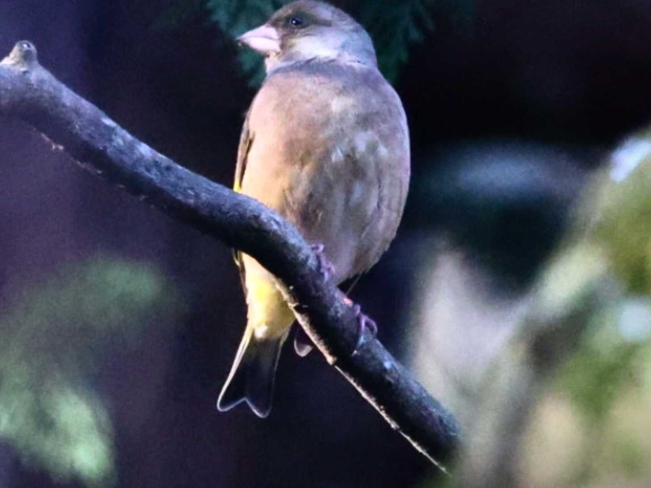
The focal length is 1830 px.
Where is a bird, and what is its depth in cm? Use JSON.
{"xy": [316, 171], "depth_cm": 60.8}
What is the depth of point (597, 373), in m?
0.379
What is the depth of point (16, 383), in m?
0.582
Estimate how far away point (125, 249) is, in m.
0.601
